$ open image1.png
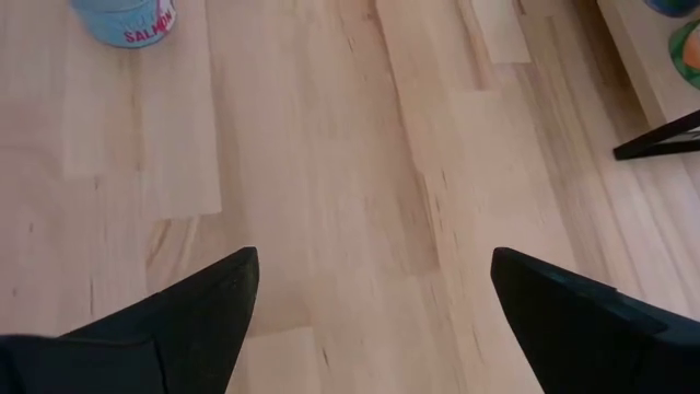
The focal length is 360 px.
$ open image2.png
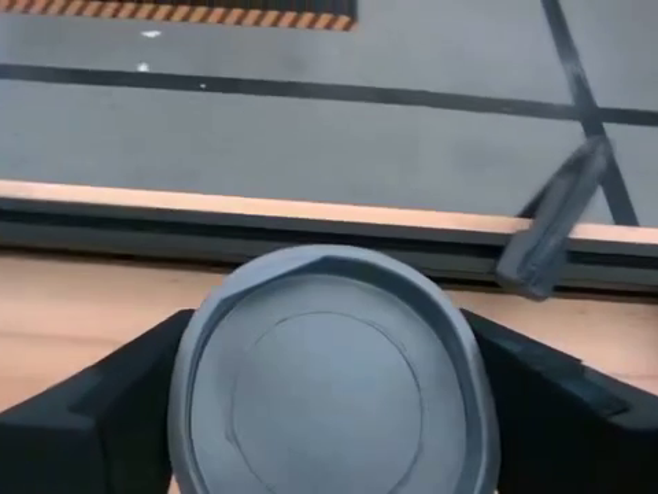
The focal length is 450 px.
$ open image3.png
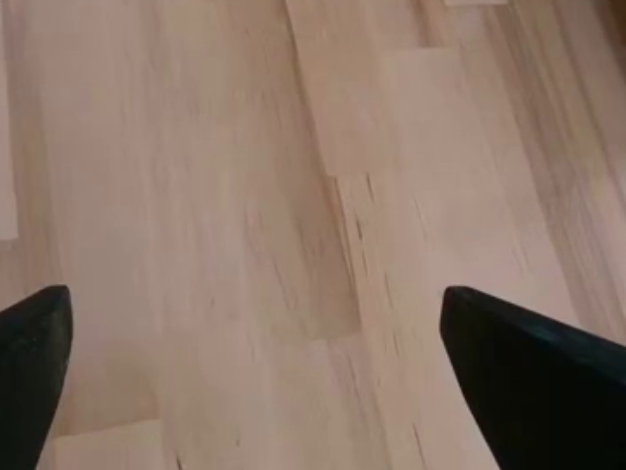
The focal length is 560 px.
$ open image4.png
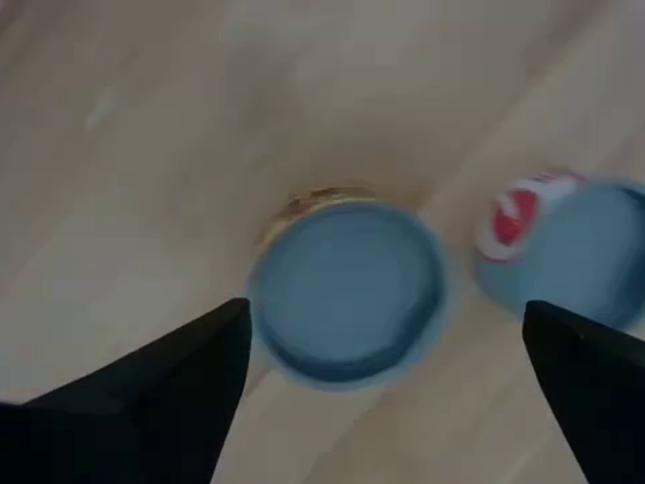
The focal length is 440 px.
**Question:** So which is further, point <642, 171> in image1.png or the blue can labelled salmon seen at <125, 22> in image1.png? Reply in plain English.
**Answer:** Of point <642, 171> in image1.png and the blue can labelled salmon seen at <125, 22> in image1.png, the more distant from the viewpoint is point <642, 171> in image1.png.

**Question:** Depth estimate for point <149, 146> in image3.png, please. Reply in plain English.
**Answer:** The camera is separated from point <149, 146> in image3.png by 240 mm.

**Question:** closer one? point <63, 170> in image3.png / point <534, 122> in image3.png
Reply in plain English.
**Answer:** Of point <63, 170> in image3.png and point <534, 122> in image3.png, the camera is closer to point <63, 170> in image3.png.

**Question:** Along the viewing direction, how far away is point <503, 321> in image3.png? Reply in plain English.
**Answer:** The distance from the camera to point <503, 321> in image3.png is 95 mm.

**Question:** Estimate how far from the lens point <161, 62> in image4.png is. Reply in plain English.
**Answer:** The estimated depth of point <161, 62> in image4.png from the camera is 143 mm.

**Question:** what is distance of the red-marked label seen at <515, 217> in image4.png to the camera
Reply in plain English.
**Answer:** Measured from the camera, the red-marked label seen at <515, 217> in image4.png is 154 mm away.

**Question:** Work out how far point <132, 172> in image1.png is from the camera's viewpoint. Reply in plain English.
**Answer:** Looking through the camera, point <132, 172> in image1.png is about 224 mm away.

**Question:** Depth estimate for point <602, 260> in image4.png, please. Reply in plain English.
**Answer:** Point <602, 260> in image4.png is at a depth of 160 mm.

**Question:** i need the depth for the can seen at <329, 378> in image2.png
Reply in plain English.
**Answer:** The can seen at <329, 378> in image2.png appears at a camera distance of 87 mm.

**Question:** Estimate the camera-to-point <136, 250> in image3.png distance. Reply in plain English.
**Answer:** The camera sees point <136, 250> in image3.png at a depth of 227 mm.

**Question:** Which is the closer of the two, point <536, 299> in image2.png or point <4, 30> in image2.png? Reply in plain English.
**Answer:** Weighing point <536, 299> in image2.png against point <4, 30> in image2.png for camera distance, the nearer is point <536, 299> in image2.png.

